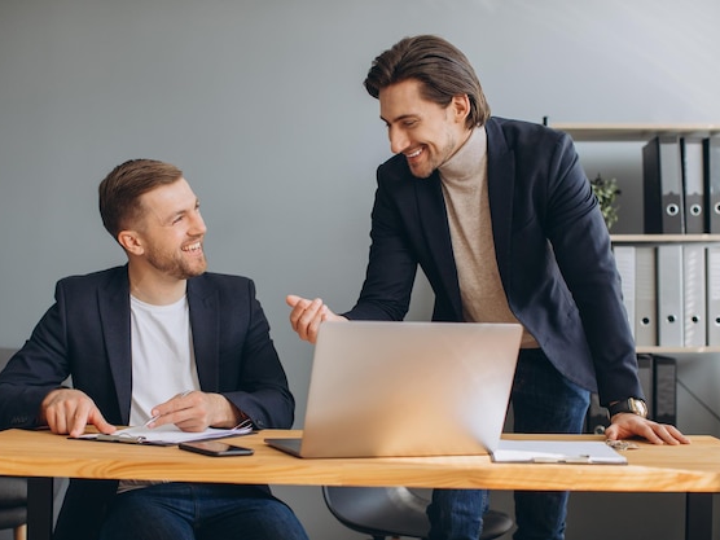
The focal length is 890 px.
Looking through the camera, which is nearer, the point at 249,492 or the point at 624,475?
the point at 624,475

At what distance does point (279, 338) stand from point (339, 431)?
2.02 meters

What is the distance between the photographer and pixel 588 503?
124 inches

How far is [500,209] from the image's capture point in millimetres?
1802

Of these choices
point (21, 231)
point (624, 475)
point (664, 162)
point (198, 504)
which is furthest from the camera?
point (21, 231)

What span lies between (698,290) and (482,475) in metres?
1.86

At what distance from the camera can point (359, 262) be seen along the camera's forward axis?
323 cm

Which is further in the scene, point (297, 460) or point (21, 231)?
point (21, 231)

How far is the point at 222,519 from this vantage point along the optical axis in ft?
5.29

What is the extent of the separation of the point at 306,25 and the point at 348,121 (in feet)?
1.27

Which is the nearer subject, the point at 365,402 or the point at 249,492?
the point at 365,402

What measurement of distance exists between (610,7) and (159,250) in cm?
204

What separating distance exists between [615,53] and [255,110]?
4.34 ft

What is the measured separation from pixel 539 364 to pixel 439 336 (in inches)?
27.6

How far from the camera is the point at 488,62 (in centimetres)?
320

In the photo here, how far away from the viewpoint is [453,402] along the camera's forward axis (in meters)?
1.26

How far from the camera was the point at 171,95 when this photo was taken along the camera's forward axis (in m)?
3.28

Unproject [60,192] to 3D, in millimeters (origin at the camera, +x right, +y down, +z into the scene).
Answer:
(-1115, -289, 3306)

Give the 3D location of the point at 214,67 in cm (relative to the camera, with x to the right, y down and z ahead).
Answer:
(-54, -75, 327)

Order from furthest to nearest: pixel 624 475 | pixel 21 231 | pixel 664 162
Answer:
pixel 21 231, pixel 664 162, pixel 624 475

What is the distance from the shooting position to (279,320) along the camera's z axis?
128 inches

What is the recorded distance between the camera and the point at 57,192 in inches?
130

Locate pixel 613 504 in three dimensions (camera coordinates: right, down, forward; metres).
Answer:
(0.90, 0.83, 3.14)
